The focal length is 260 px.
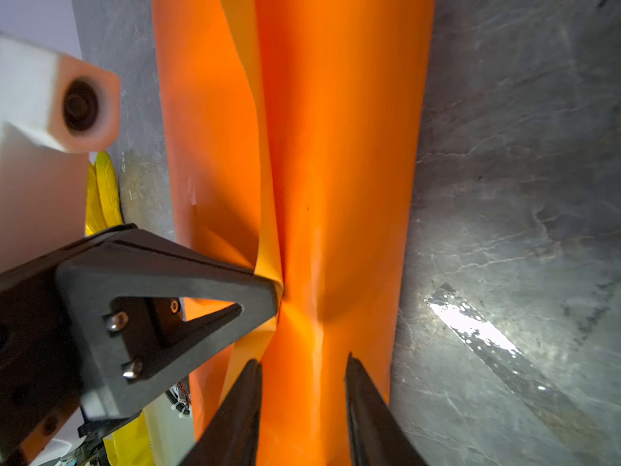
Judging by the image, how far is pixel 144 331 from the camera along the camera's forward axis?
0.374ft

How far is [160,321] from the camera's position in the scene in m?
0.12

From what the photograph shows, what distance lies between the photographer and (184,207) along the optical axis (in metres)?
0.15

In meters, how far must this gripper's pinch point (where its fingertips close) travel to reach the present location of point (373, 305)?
0.05

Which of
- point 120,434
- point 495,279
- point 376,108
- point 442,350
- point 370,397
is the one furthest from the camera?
point 120,434

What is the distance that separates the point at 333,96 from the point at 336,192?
0.106 feet

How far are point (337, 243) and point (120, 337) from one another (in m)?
0.09

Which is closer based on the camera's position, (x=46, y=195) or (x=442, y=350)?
(x=46, y=195)

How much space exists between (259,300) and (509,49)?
0.15 m

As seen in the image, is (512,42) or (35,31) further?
(35,31)

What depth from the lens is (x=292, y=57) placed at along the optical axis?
0.09 m

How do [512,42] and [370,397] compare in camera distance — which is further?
[512,42]

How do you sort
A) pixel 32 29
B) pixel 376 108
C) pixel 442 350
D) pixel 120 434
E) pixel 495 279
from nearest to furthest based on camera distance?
pixel 376 108 < pixel 495 279 < pixel 442 350 < pixel 32 29 < pixel 120 434

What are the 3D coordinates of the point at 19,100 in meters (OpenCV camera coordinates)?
(-0.096, -0.041, 0.082)

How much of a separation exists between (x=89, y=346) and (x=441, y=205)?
169 mm

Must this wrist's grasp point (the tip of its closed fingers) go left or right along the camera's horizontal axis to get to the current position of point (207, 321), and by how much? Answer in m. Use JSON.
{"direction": "left", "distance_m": 0.046}

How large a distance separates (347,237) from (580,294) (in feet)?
0.33

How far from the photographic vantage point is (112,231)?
0.438 ft

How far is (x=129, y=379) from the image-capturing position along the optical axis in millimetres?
107

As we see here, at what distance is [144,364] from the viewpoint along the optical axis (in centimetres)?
11.2

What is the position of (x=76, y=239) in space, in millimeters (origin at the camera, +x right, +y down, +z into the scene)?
(-109, 2, 119)

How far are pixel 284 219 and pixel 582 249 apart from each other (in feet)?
0.40

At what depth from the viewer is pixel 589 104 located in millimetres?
100

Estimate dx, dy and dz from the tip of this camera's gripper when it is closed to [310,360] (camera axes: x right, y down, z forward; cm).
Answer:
(0.4, 0.7, 2.5)

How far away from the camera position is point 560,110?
0.346ft

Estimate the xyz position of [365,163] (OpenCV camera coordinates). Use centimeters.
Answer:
(2.1, -2.6, 10.3)

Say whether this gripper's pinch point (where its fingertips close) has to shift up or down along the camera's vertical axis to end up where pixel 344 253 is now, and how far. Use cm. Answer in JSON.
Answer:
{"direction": "up", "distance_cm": 3.9}
